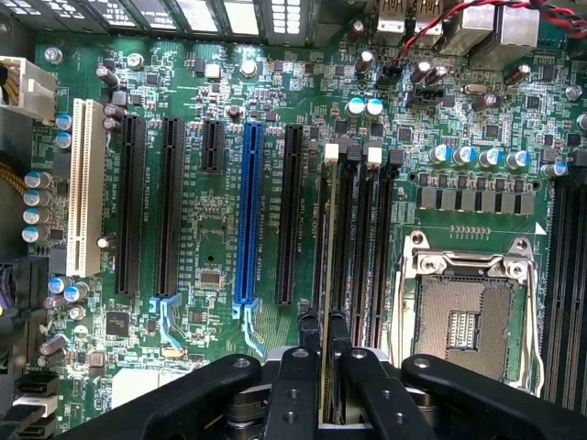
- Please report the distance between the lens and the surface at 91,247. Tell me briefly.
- 17.6 centimetres.
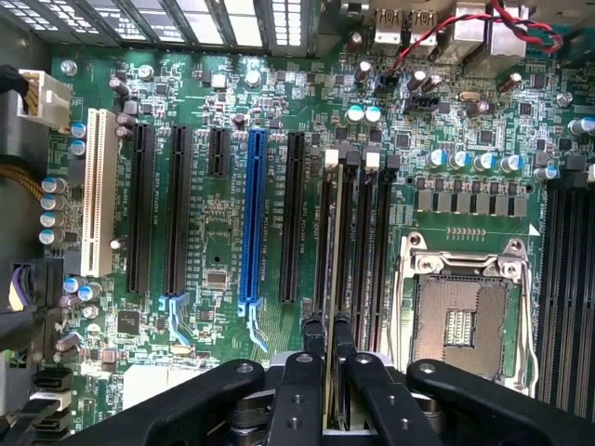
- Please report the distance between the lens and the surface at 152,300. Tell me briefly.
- 20.0 centimetres.
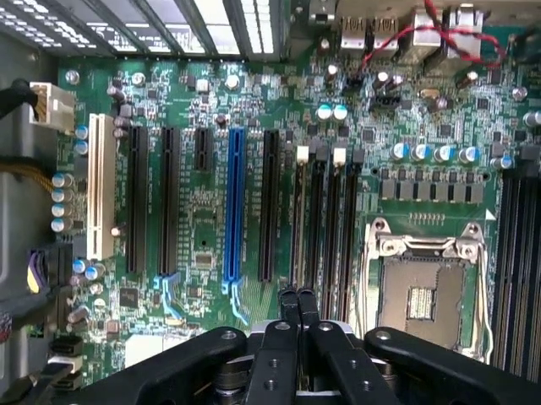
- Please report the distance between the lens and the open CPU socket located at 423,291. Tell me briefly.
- 20.1 centimetres.
